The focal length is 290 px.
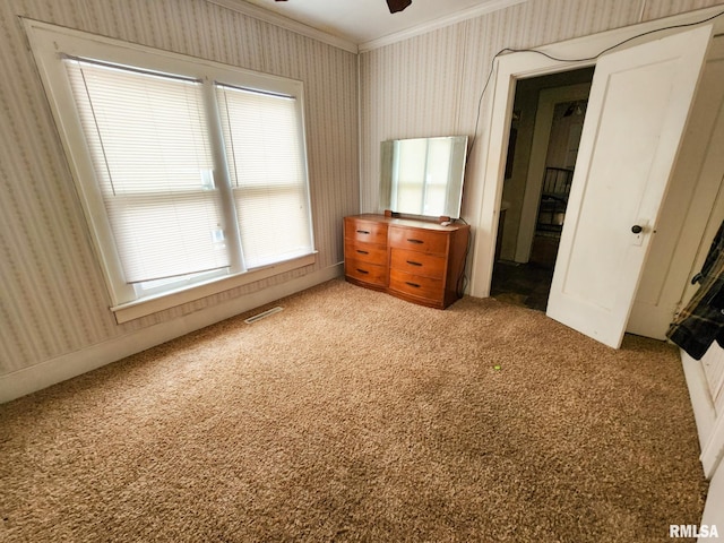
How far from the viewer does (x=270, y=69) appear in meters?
2.57

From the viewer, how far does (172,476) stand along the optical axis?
1.30 m

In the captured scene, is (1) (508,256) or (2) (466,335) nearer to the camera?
(2) (466,335)

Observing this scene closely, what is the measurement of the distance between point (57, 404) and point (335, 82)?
3.47 metres

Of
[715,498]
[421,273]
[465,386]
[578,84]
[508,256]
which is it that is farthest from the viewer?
[508,256]

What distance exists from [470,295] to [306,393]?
2027 mm

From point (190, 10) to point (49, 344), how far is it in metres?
2.47

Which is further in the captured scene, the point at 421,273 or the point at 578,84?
the point at 578,84

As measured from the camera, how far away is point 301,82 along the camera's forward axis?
9.11 ft

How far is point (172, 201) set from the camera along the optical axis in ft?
7.19

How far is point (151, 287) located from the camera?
7.38 feet

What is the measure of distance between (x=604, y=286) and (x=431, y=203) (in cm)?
160

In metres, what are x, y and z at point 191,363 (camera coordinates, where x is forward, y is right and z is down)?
(2.09, -1.22, 0.66)

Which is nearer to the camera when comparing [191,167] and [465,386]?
[465,386]

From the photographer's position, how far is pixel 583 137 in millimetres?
2162

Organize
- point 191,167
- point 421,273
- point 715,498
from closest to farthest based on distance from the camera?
point 715,498 < point 191,167 < point 421,273

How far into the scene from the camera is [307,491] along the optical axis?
123 cm

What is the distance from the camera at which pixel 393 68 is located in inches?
120

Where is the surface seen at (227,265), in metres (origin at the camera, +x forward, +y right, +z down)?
(2.60, -1.20, -0.06)

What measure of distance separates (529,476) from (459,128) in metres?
2.72

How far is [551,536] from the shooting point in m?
1.06

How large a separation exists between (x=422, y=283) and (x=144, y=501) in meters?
2.36

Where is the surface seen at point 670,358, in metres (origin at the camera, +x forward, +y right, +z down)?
(2.03, 2.15, 0.60)
